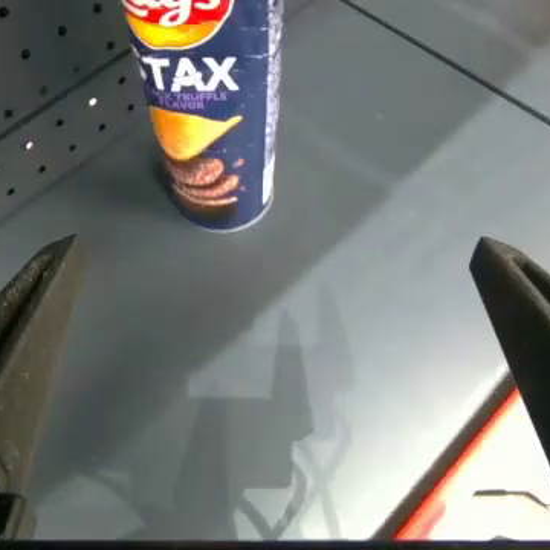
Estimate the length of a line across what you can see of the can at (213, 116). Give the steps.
Actual size: about 5.5 cm
Edge pixels: (150, 116), (277, 116)
Size in pixels = 277 - 150 = 127 px
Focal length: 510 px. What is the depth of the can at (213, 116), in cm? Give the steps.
Depth = focal length * actual size / size in pixels = 510 * 5.5 / 127 = 22.1 cm
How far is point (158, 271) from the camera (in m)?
0.293
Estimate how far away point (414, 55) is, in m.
0.363
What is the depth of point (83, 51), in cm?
27.3
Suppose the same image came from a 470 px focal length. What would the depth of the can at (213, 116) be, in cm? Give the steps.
Depth = focal length * actual size / size in pixels = 470 * 5.5 / 127 = 20.4 cm
